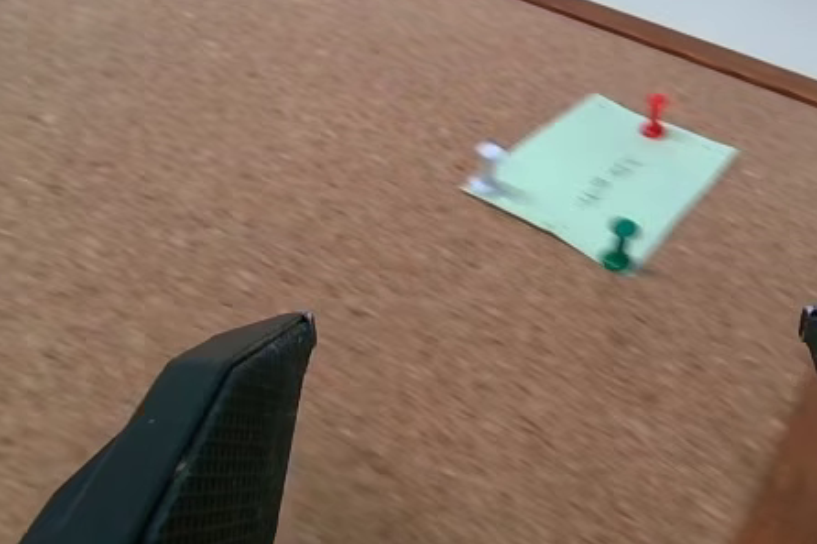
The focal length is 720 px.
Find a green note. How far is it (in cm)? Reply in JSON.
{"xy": [583, 173], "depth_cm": 20.3}
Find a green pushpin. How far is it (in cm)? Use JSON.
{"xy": [616, 259], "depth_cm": 17.3}
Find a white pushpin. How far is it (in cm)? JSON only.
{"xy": [490, 151], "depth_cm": 20.5}
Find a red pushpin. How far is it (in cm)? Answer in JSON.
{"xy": [653, 130], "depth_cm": 22.5}
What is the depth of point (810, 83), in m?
0.267
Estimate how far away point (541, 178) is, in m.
0.199
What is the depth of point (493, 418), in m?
0.136
